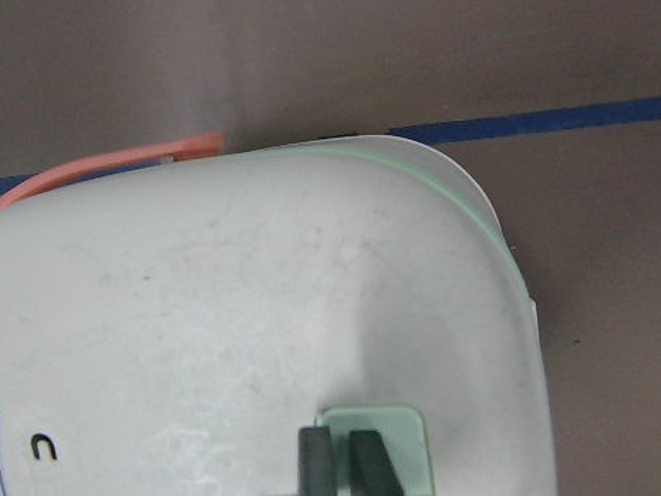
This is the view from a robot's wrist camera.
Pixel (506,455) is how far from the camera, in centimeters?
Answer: 16.5
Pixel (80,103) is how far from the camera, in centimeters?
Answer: 35.6
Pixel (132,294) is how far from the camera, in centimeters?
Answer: 16.9
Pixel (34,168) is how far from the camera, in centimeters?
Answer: 37.1
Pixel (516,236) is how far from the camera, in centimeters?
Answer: 32.4
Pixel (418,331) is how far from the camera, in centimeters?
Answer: 15.6
